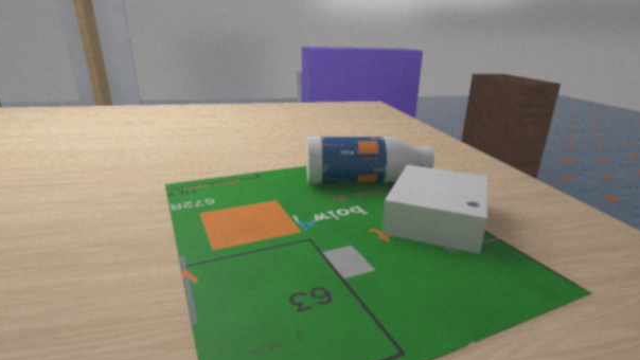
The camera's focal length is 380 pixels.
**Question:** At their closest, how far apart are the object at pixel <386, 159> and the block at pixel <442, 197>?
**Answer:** Approx. 11 mm.

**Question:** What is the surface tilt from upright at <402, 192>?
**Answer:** Approx. 90°.

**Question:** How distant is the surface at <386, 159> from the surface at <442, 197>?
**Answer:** Approx. 104 mm.

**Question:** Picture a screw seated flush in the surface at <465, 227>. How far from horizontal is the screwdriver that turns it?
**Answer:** Approx. 0°.

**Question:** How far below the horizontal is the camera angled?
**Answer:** Approx. 21°.

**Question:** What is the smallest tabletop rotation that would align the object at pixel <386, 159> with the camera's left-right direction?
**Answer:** Approx. 4°.

